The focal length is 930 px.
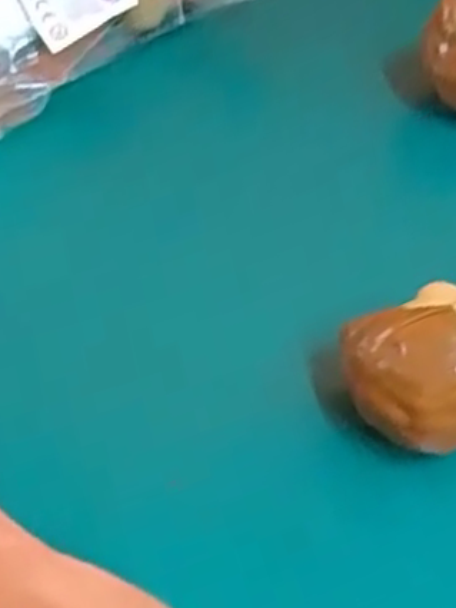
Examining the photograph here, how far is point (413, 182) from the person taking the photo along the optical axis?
407 millimetres

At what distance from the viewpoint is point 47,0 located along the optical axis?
1.149ft

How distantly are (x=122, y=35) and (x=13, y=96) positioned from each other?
0.209 ft

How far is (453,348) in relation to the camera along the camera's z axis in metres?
0.257

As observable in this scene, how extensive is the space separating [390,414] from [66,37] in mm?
193

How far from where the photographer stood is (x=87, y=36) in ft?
1.164

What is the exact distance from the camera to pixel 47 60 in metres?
0.349

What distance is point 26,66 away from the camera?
347 mm

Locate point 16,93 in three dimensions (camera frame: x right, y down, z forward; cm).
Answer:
(-7.7, -7.7, 33.5)

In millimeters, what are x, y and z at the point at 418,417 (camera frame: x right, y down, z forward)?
(52, 31, 259)

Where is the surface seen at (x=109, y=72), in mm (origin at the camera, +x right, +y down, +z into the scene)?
(-49, -95, 382)

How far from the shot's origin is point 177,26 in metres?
0.384

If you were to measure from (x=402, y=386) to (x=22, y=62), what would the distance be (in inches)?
7.51

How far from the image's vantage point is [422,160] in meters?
0.402

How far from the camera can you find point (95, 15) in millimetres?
356
